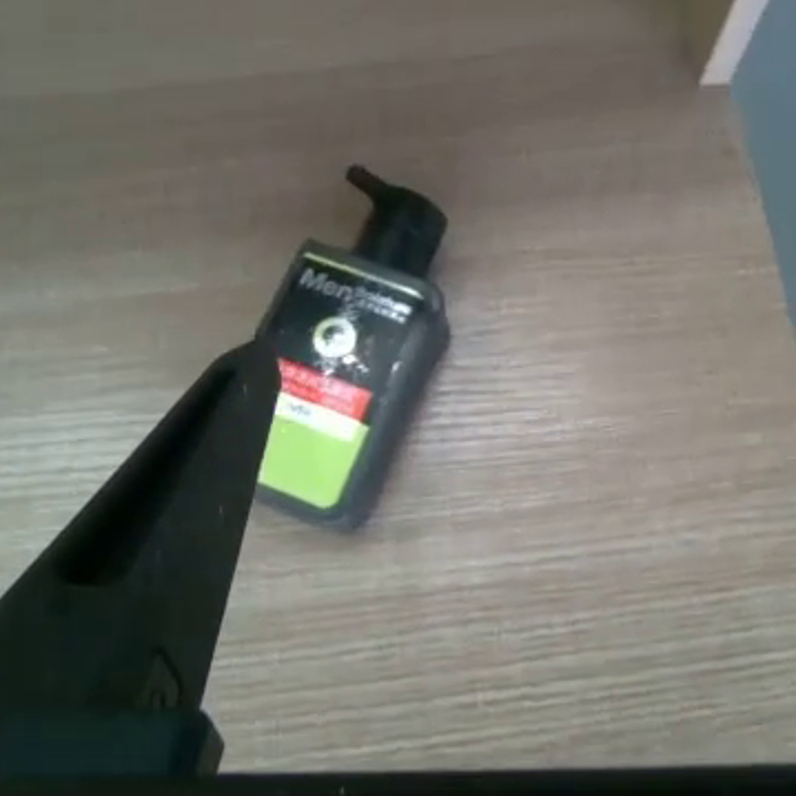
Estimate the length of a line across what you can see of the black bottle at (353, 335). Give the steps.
Physical size ≈ 13.2 cm
Edges: (277, 505), (417, 194)
Size in the image = √((417 - 277)² + (505 - 194)²) = 341 px
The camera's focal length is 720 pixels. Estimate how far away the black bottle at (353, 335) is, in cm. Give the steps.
Distance = focal length × physical size / size in the image = 720 × 13.2 / 341 = 27.9 cm
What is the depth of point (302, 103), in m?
0.360
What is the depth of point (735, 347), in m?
0.326
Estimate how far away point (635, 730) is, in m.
0.285
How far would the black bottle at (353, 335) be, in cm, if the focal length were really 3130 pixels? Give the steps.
Distance = focal length × physical size / size in the image = 3130 × 13.2 / 341 = 121.2 cm
